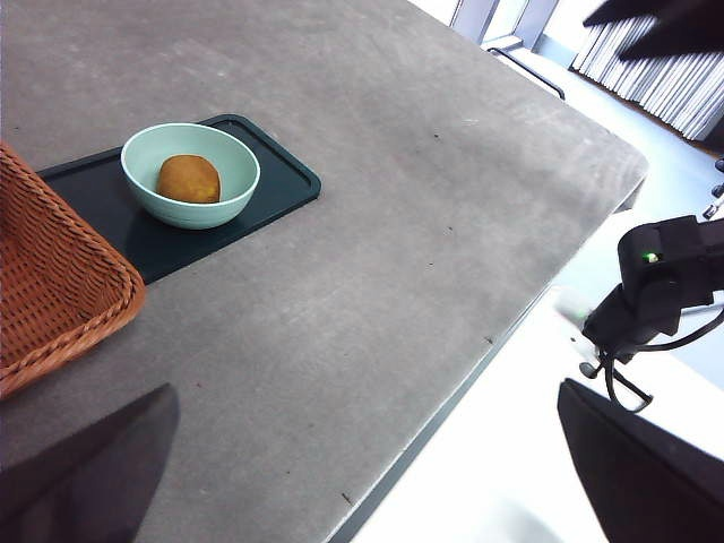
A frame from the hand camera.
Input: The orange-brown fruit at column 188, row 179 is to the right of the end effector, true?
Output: no
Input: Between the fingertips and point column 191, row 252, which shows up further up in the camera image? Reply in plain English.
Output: In the camera image, point column 191, row 252 appears further up.
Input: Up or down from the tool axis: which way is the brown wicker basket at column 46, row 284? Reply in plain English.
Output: Move the gripper down.
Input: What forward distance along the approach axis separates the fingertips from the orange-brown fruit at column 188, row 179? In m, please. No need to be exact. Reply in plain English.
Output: About 0.37m along the axis.
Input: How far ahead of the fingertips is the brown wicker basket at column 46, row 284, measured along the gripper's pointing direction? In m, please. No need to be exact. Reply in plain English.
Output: Estimated 0.27m.
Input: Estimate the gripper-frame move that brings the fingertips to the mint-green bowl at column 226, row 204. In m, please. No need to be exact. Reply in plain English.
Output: Go 0.13m to the left, 0.03m down and 0.35m forward.
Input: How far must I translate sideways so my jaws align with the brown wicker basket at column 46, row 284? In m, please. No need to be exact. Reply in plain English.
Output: 0.26m to the left.
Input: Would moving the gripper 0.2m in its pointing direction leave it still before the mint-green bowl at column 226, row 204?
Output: yes
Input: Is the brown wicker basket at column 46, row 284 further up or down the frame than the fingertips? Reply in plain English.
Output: In the frame, the brown wicker basket at column 46, row 284 appears further up.
